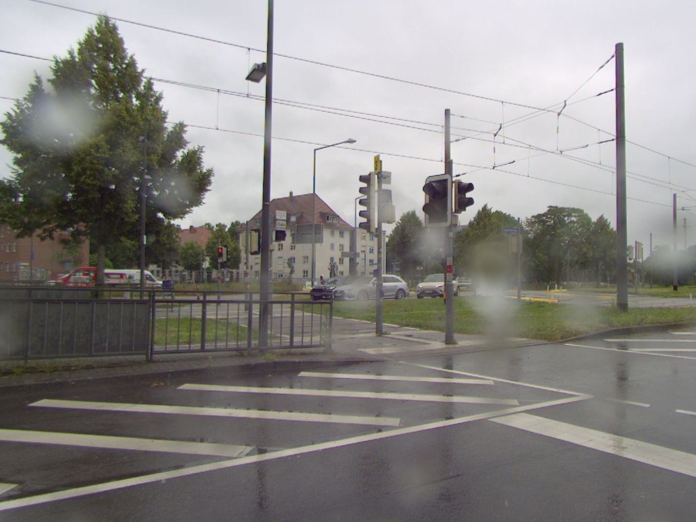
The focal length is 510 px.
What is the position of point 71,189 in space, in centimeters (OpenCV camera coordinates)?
(-1589, -394, 3019)

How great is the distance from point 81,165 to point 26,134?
11.9 feet

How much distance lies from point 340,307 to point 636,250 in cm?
2589

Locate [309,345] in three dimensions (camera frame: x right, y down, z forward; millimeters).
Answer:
(-632, 1374, 8712)

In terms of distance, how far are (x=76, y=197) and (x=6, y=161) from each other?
3.40 m

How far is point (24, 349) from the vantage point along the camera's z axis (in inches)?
255

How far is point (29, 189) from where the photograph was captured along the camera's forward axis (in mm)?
27025

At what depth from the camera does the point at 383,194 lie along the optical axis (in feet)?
41.7

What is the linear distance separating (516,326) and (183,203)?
922 inches

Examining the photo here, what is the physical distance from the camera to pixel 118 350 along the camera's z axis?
6.98 m

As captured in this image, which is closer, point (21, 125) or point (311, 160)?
point (21, 125)

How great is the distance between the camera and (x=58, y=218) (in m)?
26.8

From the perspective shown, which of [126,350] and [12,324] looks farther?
[126,350]

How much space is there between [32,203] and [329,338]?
24.3 metres

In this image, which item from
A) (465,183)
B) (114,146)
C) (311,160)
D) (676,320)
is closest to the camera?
(465,183)

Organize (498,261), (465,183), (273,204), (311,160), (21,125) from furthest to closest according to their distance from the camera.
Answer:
(498,261) → (311,160) → (21,125) → (273,204) → (465,183)

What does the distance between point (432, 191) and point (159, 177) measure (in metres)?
24.0

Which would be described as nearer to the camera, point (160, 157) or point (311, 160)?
point (160, 157)

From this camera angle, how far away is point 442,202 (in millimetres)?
9665

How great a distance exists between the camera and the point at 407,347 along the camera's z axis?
912 centimetres

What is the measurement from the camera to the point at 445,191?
9.72m

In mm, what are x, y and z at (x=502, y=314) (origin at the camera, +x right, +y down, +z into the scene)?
(4637, 1540, 15221)

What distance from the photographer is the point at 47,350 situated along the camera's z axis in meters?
6.58
